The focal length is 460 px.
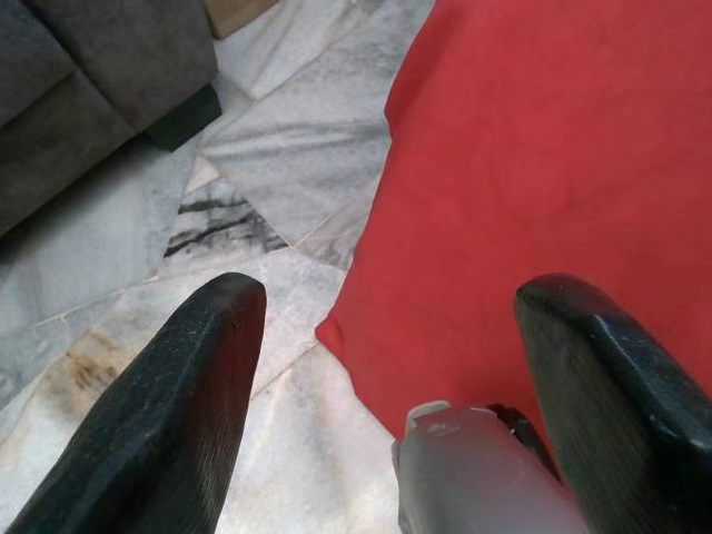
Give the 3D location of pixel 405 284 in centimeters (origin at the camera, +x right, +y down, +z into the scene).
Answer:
(4.1, 1.6, 39.1)

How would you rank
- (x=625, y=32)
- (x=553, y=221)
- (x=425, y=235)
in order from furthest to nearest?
(x=425, y=235), (x=553, y=221), (x=625, y=32)

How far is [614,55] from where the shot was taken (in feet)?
0.734

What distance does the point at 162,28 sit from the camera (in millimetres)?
629

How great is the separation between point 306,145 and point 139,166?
312 mm

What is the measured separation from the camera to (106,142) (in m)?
0.702

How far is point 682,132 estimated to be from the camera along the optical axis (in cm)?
21.2

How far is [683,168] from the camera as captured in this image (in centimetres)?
21.6

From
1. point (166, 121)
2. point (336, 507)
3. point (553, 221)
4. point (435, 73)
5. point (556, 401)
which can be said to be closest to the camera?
point (556, 401)

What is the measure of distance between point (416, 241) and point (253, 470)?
37.2cm

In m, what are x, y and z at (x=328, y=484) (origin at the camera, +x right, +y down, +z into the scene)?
(-0.034, 0.256, 0.525)

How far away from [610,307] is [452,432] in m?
0.189

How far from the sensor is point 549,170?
10.30 inches

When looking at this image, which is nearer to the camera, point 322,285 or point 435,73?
point 435,73

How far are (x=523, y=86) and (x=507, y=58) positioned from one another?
0.020 meters

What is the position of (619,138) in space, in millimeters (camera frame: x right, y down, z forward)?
(135, -66, 231)

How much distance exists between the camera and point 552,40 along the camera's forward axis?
0.796 feet

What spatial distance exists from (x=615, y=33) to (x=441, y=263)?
0.181m

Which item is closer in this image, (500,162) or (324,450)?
(500,162)

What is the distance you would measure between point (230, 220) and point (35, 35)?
329 millimetres

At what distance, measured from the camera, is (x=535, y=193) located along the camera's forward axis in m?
0.271

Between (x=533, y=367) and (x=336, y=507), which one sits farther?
(x=336, y=507)

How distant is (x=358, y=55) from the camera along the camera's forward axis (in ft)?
2.653
